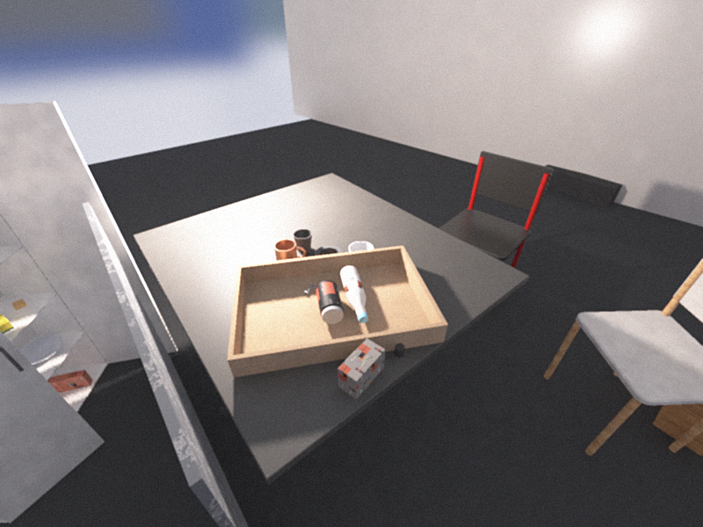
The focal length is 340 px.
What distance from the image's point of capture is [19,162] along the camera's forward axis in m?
1.218

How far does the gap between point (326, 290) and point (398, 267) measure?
0.337 meters

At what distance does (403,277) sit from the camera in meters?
1.236

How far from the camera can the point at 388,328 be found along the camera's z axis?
104.0cm

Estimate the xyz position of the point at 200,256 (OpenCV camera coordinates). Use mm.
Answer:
(-597, -30, 1347)

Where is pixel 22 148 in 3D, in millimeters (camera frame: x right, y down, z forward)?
(-1156, -403, 1194)

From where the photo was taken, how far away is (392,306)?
1.118m

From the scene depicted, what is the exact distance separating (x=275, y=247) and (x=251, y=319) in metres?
0.319

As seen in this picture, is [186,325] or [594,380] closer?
[186,325]

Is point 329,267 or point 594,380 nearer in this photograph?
point 329,267

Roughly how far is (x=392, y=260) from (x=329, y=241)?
0.972ft

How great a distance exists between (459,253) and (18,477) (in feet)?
6.159

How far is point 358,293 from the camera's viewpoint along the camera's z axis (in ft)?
3.548

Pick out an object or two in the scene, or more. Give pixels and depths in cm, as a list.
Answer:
- bottle (354, 292): 108.6 cm
- box (361, 368): 83.9 cm
- cup (305, 241): 131.9 cm

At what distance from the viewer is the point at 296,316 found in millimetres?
1082

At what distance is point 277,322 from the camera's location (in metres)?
1.061

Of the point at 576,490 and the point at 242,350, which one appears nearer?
the point at 242,350

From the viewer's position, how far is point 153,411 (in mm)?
1656
